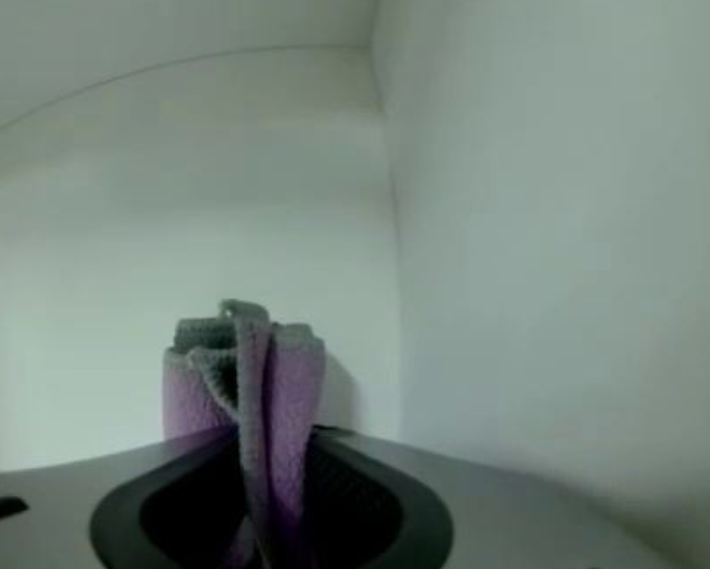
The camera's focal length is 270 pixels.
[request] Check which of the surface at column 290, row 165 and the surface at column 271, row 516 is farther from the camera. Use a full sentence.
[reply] When the surface at column 290, row 165 and the surface at column 271, row 516 are compared by camera distance, the farther is the surface at column 290, row 165.
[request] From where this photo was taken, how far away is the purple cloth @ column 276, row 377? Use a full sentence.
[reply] The image puts the purple cloth @ column 276, row 377 at a depth of 9.2 cm.
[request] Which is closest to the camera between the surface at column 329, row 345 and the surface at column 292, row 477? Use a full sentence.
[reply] Weighing the surface at column 329, row 345 against the surface at column 292, row 477 for camera distance, the nearer is the surface at column 292, row 477.
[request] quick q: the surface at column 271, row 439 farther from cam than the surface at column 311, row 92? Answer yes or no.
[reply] no
